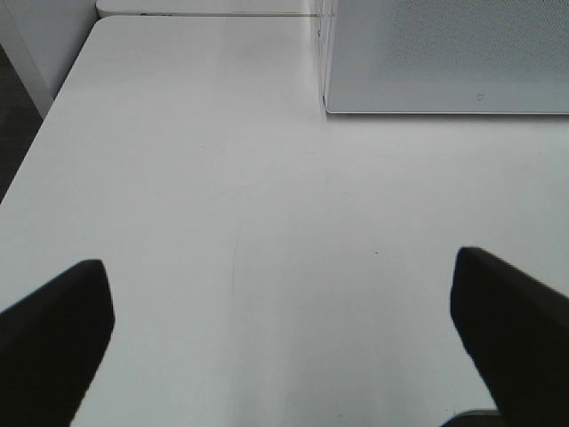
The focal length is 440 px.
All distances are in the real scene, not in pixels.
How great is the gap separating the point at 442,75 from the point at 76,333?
0.48m

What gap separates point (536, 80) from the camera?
1.625 ft

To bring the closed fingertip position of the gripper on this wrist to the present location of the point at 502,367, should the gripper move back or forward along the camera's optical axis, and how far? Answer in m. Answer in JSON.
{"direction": "back", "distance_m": 0.019}

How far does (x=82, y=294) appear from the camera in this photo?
0.10 metres

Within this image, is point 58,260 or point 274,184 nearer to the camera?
point 58,260

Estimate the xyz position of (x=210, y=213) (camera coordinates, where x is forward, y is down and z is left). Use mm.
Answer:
(456, 21, 76)

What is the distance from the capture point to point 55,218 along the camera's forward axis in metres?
0.45

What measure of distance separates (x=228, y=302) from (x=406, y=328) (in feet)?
0.51

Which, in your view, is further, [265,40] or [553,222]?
[265,40]

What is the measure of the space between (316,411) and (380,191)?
232mm

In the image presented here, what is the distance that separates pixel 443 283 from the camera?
0.40 meters

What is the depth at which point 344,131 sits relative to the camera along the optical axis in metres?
0.54

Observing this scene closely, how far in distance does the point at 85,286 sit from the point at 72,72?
0.60 m

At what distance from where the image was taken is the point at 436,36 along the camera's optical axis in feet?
1.49

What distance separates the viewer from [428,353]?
1.191 feet

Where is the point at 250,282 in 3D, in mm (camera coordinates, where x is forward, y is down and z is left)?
(405, 81, 30)

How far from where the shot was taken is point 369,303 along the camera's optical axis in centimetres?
39.1

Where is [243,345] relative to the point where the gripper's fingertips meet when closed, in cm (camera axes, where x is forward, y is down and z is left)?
(24.6, 9.4, 3.3)

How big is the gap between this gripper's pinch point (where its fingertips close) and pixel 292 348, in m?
0.26

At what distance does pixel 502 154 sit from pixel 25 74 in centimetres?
59.5

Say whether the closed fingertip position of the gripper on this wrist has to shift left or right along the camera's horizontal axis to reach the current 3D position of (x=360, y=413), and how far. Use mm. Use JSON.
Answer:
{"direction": "right", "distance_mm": 59}

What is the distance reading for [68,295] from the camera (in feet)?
0.32

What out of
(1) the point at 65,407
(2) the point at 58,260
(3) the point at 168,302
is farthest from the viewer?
(2) the point at 58,260

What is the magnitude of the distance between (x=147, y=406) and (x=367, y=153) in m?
0.34

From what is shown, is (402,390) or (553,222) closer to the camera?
(402,390)

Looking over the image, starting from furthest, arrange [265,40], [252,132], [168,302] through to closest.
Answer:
[265,40] > [252,132] > [168,302]

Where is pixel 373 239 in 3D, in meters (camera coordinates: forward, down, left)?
(0.435, 0.045, -0.090)
